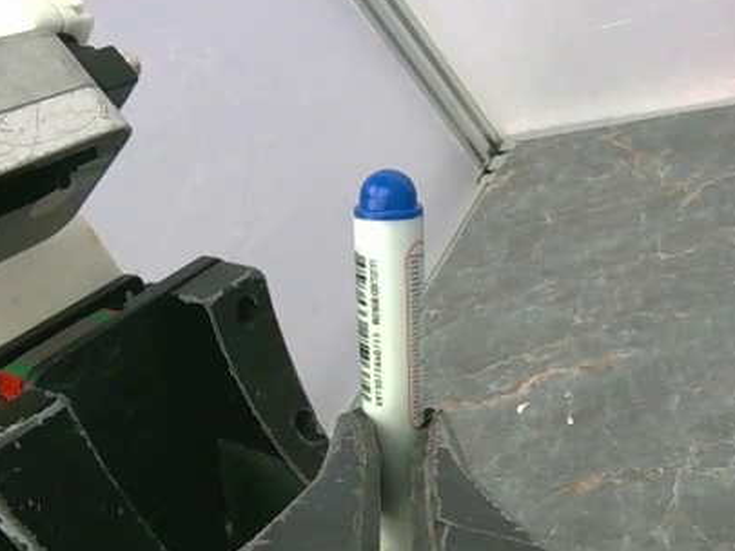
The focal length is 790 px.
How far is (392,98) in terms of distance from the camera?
0.853 meters

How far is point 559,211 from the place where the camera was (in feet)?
2.357

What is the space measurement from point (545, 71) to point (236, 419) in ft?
2.260

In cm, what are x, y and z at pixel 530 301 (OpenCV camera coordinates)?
(13.9, 2.3, 65.9)

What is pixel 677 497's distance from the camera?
450mm

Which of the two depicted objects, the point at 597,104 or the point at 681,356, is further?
the point at 597,104

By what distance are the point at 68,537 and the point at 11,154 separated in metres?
0.070

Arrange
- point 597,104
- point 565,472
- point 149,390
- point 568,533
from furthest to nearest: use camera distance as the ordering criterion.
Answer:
point 597,104 → point 565,472 → point 568,533 → point 149,390

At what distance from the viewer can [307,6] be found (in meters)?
0.786

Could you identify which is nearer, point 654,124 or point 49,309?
point 49,309

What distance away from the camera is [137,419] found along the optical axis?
0.178 m

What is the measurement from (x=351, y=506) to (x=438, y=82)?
0.810 m

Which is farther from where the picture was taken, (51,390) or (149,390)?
(149,390)

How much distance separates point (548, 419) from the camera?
557 millimetres

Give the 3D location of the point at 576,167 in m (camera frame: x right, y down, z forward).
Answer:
(0.201, -0.103, 0.752)

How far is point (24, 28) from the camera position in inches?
5.75

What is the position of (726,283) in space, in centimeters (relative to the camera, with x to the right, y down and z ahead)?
(25.2, 0.6, 53.6)

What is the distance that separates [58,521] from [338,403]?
67.0cm

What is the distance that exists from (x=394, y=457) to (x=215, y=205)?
63.0cm

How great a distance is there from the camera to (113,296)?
0.192 metres

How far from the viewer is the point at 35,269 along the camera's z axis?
18.1 centimetres

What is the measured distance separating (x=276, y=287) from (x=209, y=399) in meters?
0.578

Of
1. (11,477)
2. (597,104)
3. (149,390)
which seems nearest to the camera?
(11,477)
